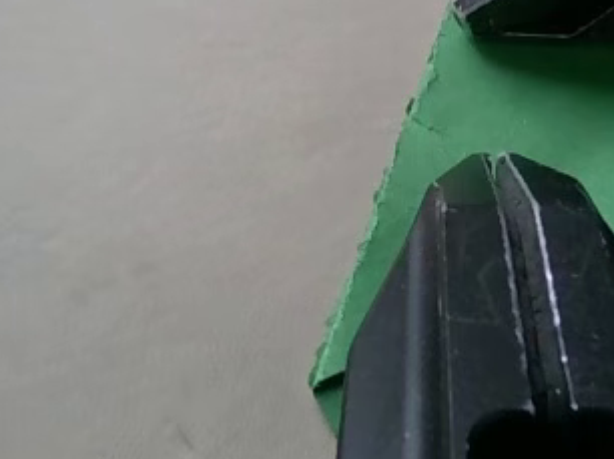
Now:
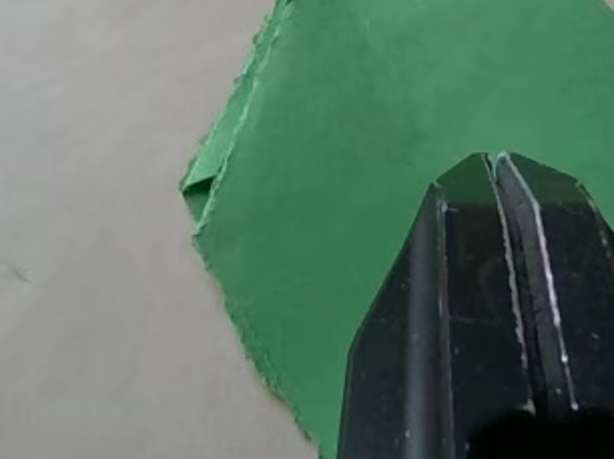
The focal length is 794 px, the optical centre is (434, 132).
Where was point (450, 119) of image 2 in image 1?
hidden
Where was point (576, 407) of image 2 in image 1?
on the gripper
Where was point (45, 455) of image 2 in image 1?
out of view
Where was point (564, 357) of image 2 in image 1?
on the gripper
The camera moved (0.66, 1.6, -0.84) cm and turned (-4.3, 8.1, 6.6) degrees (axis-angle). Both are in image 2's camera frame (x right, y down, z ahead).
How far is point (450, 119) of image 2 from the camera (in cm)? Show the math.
Same point in image 1: hidden, so can't triangulate
Estimated depth ≈ 11.0 cm
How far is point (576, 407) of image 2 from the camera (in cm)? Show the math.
Same point in image 1: it moves with the camera, so can't triangulate
Estimated depth ≈ 5.7 cm
